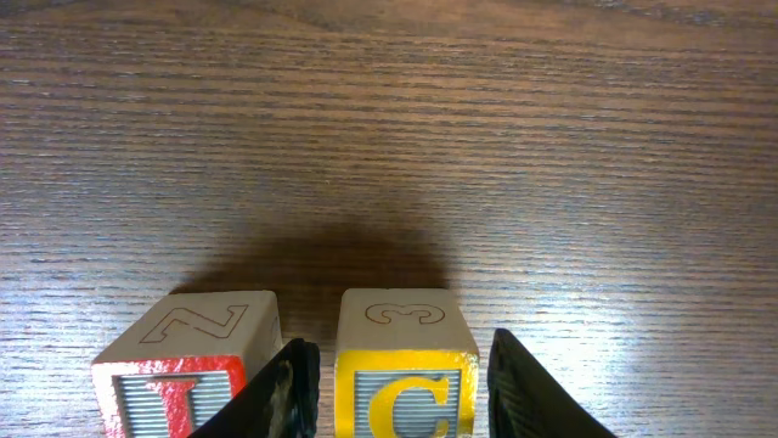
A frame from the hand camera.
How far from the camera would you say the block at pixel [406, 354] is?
Approximately 8.0 cm.
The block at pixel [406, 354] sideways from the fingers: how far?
0.4 cm to the right.
